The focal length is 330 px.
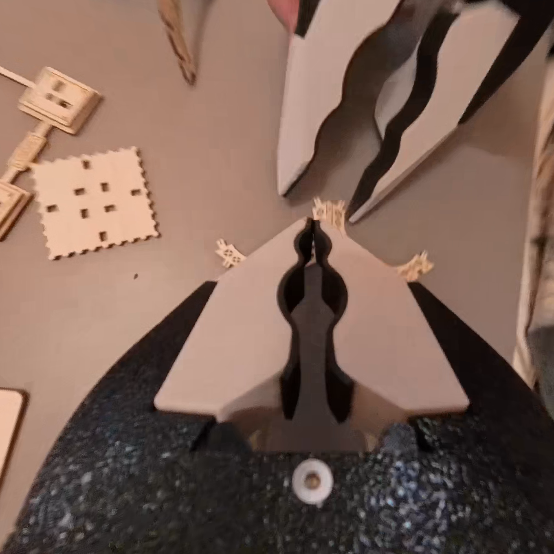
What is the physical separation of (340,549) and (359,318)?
0.048m

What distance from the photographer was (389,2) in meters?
0.104

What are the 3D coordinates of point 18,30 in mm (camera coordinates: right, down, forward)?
(-126, -123, 172)

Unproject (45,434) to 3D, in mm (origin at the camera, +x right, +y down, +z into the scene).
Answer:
(-95, 65, 156)

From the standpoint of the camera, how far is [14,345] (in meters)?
0.159

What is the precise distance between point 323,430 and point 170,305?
9.6 centimetres

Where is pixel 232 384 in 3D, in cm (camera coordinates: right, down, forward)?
(-0.8, 2.2, 7.1)

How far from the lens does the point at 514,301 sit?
17.9 centimetres

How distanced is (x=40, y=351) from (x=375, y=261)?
5.88 inches

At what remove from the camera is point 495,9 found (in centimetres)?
10.5

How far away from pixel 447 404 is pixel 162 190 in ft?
0.514

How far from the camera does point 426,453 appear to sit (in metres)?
0.058

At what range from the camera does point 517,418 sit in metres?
0.059

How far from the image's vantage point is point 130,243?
167 mm

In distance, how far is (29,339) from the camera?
0.523ft

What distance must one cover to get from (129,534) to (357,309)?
61mm

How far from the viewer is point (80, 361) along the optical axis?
16.0 cm
